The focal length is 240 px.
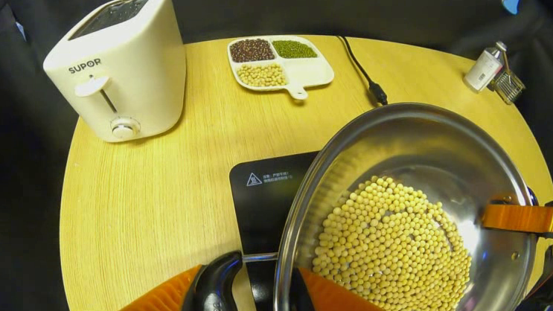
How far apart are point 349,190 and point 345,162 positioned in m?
0.038

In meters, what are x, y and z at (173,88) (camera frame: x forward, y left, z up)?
(0.253, 0.120, 0.092)

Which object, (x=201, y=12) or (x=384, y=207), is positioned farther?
(x=201, y=12)

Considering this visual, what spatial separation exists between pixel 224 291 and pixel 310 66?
35.9 centimetres

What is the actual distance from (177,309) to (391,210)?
19.4cm

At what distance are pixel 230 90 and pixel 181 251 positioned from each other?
0.256 meters

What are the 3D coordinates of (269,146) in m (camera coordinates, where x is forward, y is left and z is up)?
(0.289, 0.008, 0.012)

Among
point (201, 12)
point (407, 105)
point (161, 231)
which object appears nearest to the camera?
point (407, 105)

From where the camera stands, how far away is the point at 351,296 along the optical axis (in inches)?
3.72

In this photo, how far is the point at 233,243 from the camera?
223 millimetres

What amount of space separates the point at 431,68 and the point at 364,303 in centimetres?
58.5

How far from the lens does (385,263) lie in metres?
0.176

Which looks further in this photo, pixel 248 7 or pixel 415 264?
pixel 248 7

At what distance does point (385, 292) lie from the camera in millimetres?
166

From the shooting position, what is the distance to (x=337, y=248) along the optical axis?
0.175 meters

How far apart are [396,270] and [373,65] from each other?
400 millimetres

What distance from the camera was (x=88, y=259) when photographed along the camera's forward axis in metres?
0.186

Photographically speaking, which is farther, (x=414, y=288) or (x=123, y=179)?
(x=123, y=179)

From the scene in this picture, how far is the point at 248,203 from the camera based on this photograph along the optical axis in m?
0.234

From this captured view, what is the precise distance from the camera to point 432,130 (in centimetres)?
17.7

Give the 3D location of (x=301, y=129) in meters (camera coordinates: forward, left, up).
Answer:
(0.307, -0.032, 0.038)

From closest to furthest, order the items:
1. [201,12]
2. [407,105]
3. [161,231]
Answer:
[407,105] < [161,231] < [201,12]

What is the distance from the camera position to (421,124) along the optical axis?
6.75 inches
